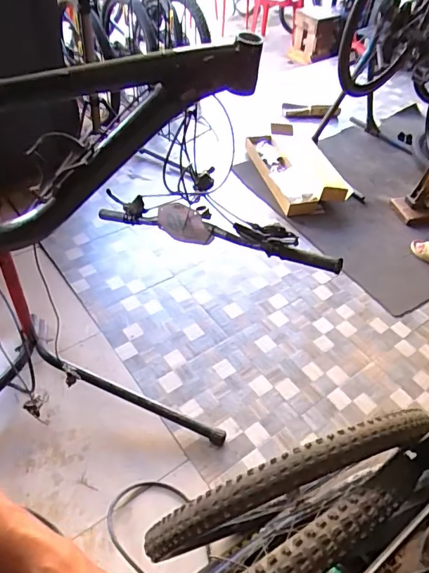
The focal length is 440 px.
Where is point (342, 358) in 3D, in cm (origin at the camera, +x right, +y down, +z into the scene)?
(49.1, 27.7, 168.7)

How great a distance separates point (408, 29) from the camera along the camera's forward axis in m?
1.713

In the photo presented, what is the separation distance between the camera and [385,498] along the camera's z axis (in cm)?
71.9

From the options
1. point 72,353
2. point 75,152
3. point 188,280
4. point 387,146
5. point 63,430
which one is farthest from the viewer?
point 387,146

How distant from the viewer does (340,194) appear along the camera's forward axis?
6.946 feet

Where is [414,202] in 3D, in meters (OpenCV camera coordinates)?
(1.010, -0.424, 2.215)

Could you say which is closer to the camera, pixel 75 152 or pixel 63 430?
pixel 75 152

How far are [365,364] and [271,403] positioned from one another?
0.418 meters

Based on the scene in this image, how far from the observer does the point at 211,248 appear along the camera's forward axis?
1.965 metres

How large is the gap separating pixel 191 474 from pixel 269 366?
1.605 feet

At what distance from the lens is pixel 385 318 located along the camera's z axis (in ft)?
5.976

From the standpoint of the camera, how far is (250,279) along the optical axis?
1939mm

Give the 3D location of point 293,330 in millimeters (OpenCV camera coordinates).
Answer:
(317, 176, 1756)

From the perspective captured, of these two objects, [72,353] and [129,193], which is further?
[129,193]

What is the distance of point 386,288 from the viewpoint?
1932 millimetres

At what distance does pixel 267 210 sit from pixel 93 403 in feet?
4.541

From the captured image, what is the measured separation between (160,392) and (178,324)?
30.6 cm

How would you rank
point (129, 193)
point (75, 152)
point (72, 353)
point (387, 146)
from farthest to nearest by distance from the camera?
1. point (387, 146)
2. point (129, 193)
3. point (72, 353)
4. point (75, 152)

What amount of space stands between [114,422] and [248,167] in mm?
1624

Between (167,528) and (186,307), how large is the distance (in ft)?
3.459

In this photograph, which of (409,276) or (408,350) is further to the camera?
(409,276)

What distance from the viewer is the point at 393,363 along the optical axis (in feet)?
5.605

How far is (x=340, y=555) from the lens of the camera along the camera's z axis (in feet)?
2.142
